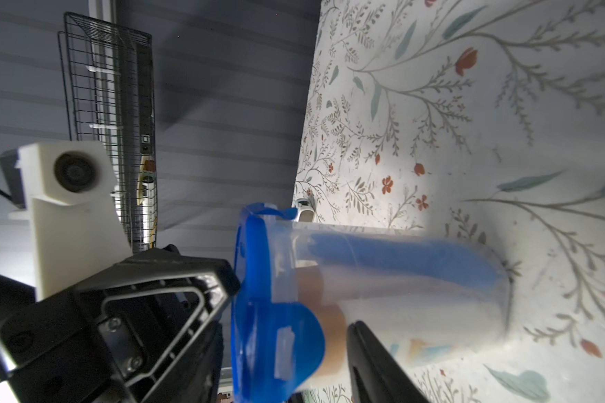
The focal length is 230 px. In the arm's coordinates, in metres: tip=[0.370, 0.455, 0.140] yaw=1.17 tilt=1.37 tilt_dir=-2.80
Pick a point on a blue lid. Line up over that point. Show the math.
Blue lid: pixel (278, 342)
Going straight down, the gripper lands at: (425, 328)
Offset right in the image ≈ 0.017 m, after correcting for the viewing angle (in raw pixels, the point is left of the landing spot)
Offset up in the image ≈ 0.000 m
Image right, in the arm's axes = (cos(yaw), sin(yaw)) = (cos(1.17), sin(1.17)) = (0.390, 0.921)
Image up, in the arm's axes = (-sin(yaw), cos(yaw)) = (-0.921, 0.390)
Move = offset right * image right + offset up * image up = 0.017 * (0.390, 0.921) + 0.000 * (-0.921, 0.390) = (0.007, 0.016) m
New position = tip + move = (0.370, 0.455) + (0.007, 0.016) = (0.377, 0.471) m
Length of the move = sqrt(0.007^2 + 0.016^2) = 0.017 m
Lined up already (within 0.02 m)? 0.017 < 0.02, so yes
